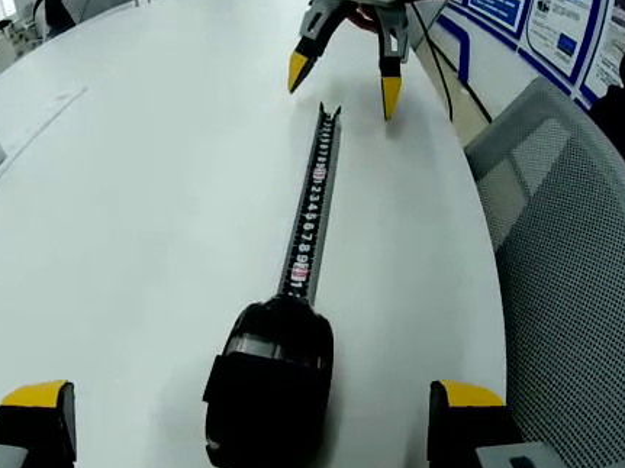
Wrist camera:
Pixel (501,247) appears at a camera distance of 0.299 metres.
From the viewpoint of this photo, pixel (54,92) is 0.368 metres away.
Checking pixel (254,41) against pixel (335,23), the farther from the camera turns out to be pixel (254,41).
